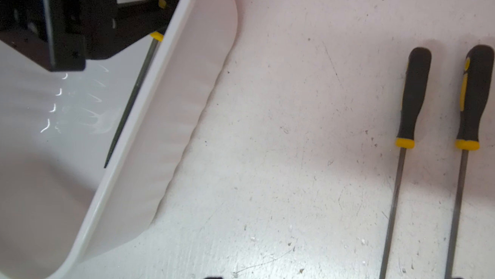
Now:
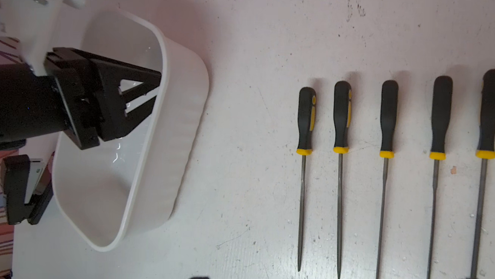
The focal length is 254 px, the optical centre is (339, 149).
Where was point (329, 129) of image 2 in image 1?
[439, 113]
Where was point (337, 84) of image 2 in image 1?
[474, 48]
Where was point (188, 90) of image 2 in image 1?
[214, 26]
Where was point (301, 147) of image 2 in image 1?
[403, 135]
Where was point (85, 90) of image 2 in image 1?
moved
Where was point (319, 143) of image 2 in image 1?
[423, 133]
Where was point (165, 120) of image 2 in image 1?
[174, 68]
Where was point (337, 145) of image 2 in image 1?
[464, 137]
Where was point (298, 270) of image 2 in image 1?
out of view
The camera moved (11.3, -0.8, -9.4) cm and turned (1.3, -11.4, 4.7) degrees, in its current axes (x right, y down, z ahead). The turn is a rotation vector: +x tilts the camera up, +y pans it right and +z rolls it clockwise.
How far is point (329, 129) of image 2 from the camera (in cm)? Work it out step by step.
Same point in image 1: (439, 113)
Lens distortion: small
Without the rotation = (439, 113) rotated by (-1.3, 11.4, -4.7) degrees = (499, 104)
Shift in x = 499 - 329 = 170 px
Pixels from centre = 499 - 339 = 160 px
Depth = (focal length * move right - pixels from centre * move ahead) / shift = (254 * 11.3 - 160 * (-9.4)) / 170 = (2870.2 - (-1504)) / 170 = 4374.2 / 170 = 25.7 cm
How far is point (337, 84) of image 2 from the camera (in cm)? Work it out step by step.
Same point in image 1: (474, 48)
Lens distortion: small, but non-square pixels can throw off triangulation
Depth by eye ≈ 23.5 cm
